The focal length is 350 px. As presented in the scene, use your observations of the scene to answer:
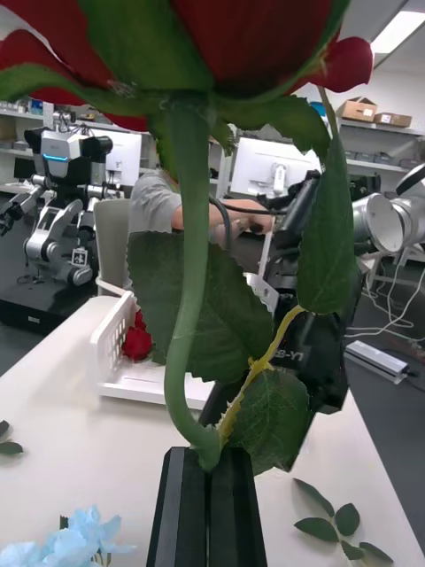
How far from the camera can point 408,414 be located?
6.413 feet

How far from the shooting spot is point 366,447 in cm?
63.2

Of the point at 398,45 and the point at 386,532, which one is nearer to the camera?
the point at 386,532

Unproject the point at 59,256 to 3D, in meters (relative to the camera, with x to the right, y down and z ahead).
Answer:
(-0.954, -0.174, 2.194)

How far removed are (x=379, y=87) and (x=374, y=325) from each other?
3.480 m

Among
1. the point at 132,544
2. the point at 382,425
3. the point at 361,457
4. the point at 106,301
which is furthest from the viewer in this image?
the point at 382,425

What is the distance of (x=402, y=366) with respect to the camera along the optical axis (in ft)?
7.423

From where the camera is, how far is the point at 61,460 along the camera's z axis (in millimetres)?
517

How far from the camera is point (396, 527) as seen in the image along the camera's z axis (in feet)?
1.611

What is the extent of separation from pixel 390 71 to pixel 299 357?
5.647m

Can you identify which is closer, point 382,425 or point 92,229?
point 382,425

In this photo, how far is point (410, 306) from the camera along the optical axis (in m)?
3.468

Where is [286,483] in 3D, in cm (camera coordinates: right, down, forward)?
(11.8, 31.0, 53.4)

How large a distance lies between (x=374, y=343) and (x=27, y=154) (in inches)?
238.32

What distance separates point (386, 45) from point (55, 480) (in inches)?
209.18

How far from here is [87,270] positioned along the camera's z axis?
7.967ft

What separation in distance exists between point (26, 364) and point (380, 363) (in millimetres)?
2182

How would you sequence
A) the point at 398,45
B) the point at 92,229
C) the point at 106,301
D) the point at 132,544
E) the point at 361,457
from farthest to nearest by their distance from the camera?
the point at 398,45
the point at 92,229
the point at 106,301
the point at 361,457
the point at 132,544

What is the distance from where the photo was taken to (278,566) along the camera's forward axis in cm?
42.0

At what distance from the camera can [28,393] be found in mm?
638

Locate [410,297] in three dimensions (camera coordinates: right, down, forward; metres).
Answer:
(2.161, 0.145, 3.729)

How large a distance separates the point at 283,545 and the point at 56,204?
2.245m

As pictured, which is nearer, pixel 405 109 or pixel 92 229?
pixel 92 229
